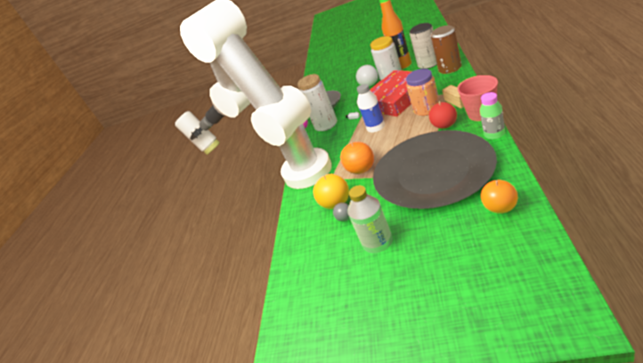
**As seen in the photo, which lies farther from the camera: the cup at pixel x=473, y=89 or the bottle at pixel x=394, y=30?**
the bottle

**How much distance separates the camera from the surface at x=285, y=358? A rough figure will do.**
0.73 m

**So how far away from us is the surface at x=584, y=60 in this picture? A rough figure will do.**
2.28 m

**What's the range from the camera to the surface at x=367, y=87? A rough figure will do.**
1.10 m

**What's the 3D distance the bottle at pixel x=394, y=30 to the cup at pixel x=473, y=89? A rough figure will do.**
0.38 m

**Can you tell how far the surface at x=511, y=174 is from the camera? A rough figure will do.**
0.87 m

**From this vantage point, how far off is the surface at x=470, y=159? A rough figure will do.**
0.94 m

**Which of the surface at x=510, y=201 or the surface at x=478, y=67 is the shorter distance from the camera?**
the surface at x=510, y=201

